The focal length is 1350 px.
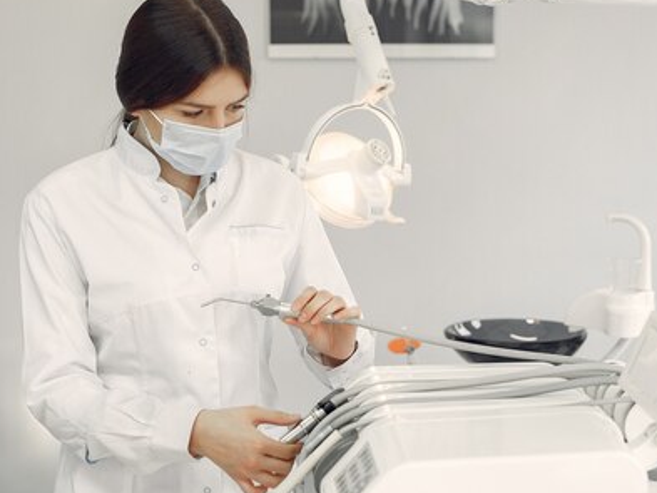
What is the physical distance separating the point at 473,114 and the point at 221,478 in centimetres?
139

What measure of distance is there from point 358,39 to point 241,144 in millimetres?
876

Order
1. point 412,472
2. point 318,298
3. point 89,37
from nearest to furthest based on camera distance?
point 412,472 < point 318,298 < point 89,37

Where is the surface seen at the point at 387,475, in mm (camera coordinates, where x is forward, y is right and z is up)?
(1013, 44, -172)

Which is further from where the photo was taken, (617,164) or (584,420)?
(617,164)

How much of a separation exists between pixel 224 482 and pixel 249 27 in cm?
125

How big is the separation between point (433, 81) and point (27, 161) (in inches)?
33.1

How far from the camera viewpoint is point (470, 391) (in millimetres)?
1187

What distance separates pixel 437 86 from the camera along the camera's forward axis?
9.18ft

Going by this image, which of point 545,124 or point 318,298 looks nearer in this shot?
point 318,298

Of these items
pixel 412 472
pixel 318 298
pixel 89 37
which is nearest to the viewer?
pixel 412 472

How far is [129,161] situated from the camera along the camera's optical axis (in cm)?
166

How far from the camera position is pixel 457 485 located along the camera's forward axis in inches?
40.1

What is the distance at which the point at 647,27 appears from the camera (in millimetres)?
2946

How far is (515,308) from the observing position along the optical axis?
294cm

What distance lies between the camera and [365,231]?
2.79 m

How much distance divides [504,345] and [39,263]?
86 cm

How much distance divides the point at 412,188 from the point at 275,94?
1.17 feet

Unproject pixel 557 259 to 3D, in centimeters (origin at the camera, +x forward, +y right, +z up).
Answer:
(295, 50, -3)

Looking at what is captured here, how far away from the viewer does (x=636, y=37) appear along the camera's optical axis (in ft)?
9.64

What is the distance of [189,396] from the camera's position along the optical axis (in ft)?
5.28

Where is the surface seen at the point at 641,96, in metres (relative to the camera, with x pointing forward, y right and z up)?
(2.96, 0.69, 0.33)

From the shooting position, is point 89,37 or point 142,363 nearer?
point 142,363
